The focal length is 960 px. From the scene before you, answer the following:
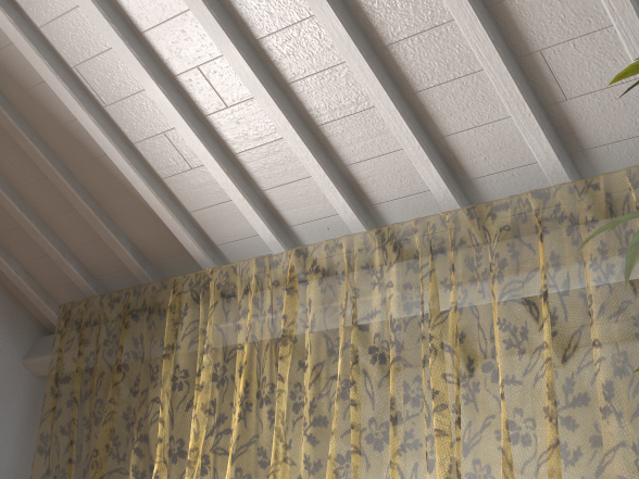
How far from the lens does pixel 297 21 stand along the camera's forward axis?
3.33m

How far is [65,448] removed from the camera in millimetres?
14818

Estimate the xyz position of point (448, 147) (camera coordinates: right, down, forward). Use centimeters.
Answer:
(46, -33, 349)

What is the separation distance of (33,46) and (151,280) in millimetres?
1320

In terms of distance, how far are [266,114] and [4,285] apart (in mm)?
2379

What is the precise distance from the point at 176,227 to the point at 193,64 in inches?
34.7

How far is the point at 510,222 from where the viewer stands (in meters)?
11.4

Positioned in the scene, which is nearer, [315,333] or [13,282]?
[13,282]

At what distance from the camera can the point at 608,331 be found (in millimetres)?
10972

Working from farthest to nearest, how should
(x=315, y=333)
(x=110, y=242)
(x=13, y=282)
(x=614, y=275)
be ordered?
(x=315, y=333), (x=614, y=275), (x=13, y=282), (x=110, y=242)

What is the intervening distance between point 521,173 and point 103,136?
1711 mm

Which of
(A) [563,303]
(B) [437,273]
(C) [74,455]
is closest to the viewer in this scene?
(A) [563,303]

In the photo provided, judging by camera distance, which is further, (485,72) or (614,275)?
(614,275)

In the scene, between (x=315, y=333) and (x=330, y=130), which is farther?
(x=315, y=333)

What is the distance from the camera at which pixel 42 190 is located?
4.52 m

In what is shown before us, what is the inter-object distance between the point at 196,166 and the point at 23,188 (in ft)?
3.46

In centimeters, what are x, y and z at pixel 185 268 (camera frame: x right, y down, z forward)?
(-64, 14, 456)

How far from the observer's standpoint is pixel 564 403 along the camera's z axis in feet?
36.8

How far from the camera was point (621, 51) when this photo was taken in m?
3.00

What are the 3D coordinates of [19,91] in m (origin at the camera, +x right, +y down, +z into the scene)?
(-1.30, -0.64, 4.08)

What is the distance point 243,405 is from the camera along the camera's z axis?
45.1ft

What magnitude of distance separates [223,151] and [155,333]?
10791 mm

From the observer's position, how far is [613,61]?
304 cm
